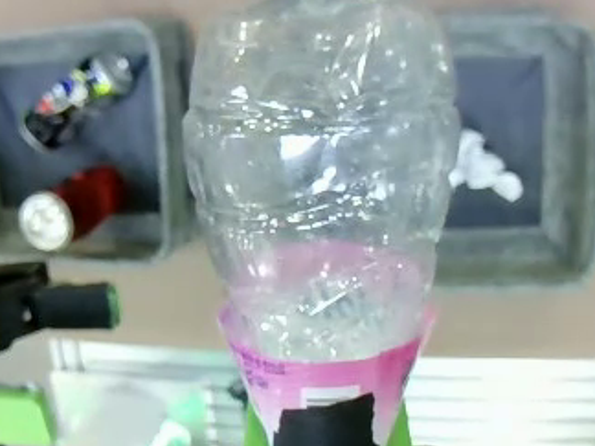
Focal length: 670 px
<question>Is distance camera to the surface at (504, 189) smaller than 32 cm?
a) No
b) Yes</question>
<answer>a</answer>
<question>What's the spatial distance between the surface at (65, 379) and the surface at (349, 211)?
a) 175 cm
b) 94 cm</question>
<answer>b</answer>
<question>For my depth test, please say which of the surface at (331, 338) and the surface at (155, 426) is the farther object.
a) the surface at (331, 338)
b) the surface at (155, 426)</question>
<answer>b</answer>
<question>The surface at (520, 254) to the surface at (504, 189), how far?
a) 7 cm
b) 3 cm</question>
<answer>a</answer>
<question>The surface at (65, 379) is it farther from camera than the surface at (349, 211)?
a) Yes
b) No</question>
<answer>a</answer>
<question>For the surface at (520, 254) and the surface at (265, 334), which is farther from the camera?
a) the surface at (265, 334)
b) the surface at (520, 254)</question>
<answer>b</answer>
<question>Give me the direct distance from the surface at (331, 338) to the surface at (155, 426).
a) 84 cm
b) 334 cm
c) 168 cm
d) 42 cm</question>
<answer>a</answer>
